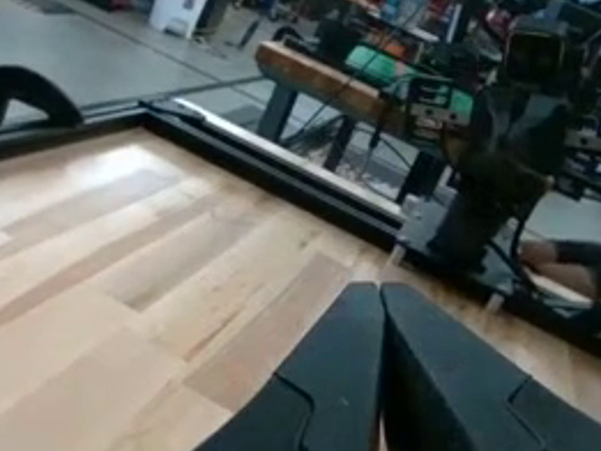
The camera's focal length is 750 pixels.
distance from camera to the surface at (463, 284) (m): 0.751
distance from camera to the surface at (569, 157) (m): 0.591
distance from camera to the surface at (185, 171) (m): 0.743
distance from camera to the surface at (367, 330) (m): 0.087
